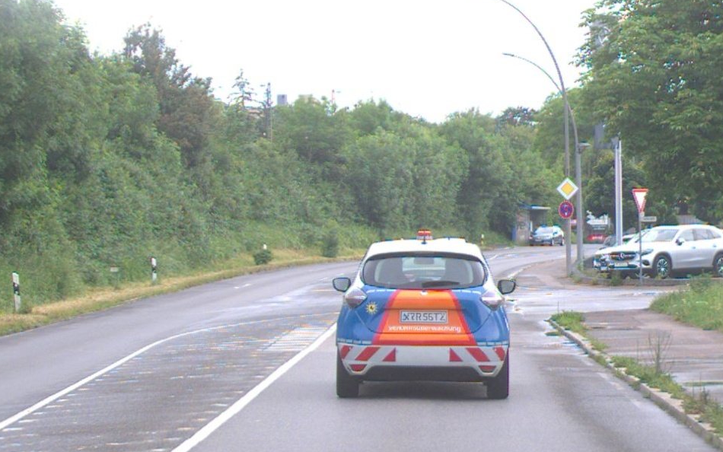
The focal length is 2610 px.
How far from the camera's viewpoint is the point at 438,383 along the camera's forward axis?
24589mm

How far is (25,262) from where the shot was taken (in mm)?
67558

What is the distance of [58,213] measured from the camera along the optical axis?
76.3 m

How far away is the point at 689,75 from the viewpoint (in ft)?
180

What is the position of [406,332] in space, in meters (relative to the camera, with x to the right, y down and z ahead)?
(0.42, 1.00, 24.60)

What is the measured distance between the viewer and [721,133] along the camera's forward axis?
2142 inches

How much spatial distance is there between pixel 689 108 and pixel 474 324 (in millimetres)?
30471

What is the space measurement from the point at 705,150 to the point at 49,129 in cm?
2318

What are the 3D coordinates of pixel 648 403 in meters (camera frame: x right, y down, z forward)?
(2.76, 1.70, 25.05)

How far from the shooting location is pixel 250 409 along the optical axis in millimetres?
24032

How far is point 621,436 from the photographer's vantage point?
20758 mm

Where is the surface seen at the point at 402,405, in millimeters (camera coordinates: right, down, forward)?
(387, 1667, 24341)

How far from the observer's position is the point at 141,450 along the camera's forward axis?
19344 mm

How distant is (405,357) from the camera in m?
24.5
